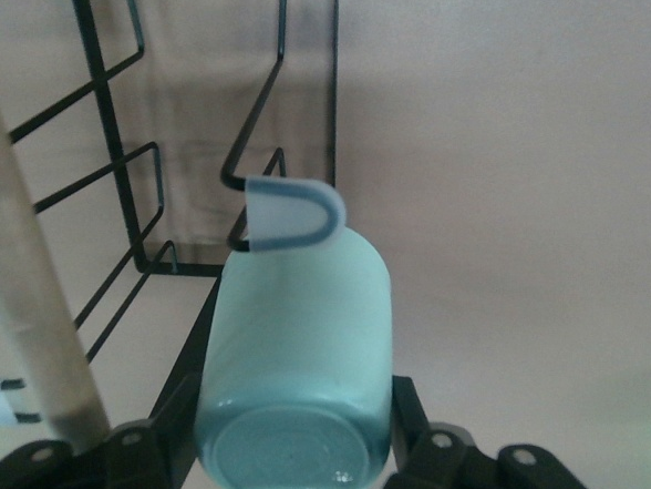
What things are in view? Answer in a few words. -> A light teal mug, a dark wire rack, black gripper fingers, a pale cylindrical object and a plain pale surface.
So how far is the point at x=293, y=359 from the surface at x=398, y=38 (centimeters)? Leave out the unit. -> 17.5
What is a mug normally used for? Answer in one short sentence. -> It is used for holding drinks.
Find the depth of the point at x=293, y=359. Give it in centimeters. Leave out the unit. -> 11.9
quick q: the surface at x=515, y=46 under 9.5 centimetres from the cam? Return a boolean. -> false
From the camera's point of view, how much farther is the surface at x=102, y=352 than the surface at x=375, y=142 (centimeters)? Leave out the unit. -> 9.1
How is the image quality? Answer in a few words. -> Slightly soft and grainy, with dull lighting.
